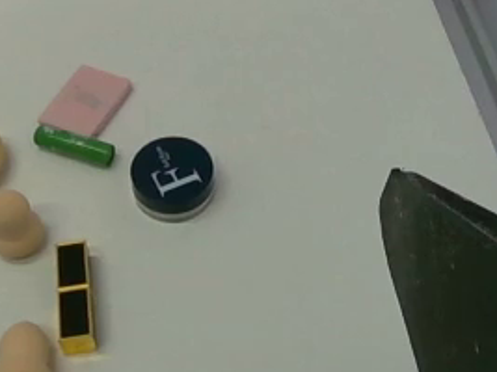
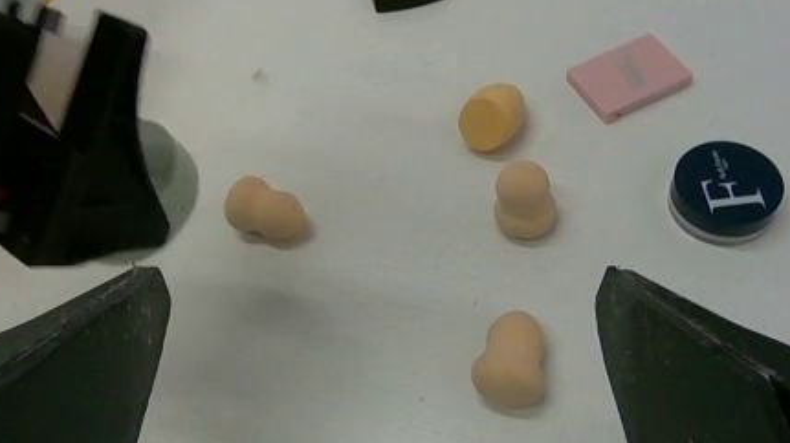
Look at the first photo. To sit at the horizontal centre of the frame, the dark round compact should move right.
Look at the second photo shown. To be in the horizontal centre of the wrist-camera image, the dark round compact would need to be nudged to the left.
